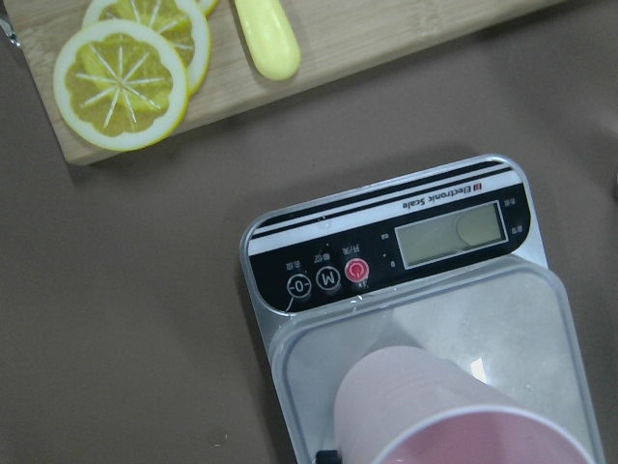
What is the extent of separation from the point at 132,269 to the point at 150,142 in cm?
6.7

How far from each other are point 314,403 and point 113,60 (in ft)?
0.587

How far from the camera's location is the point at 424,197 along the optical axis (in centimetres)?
22.1

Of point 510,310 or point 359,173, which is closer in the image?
point 510,310

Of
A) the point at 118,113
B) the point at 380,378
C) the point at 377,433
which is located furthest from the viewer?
the point at 118,113

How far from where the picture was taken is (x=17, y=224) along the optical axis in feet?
0.738

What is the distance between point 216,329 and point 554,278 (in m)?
0.169

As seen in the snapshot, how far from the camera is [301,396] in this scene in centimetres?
20.5

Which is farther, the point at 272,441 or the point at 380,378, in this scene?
the point at 272,441

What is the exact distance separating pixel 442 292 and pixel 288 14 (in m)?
0.150

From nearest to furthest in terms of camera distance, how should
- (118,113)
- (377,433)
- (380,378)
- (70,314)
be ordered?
(377,433), (380,378), (118,113), (70,314)

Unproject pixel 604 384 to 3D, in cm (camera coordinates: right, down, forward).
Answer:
(17.1, 8.6, 25.8)

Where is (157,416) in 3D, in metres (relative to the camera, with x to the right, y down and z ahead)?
(-0.080, 0.096, 0.236)

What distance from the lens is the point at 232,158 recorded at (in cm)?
23.2

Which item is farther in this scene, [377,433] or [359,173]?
[359,173]

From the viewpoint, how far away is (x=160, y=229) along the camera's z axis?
231 millimetres

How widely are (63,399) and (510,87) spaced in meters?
0.289

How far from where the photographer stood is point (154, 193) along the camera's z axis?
9.05 inches

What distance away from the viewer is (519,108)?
0.801ft

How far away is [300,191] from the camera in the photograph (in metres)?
0.236

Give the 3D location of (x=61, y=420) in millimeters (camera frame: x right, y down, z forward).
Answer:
(-129, 97, 232)

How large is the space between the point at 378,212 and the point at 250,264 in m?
0.067

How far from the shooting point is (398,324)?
207 mm
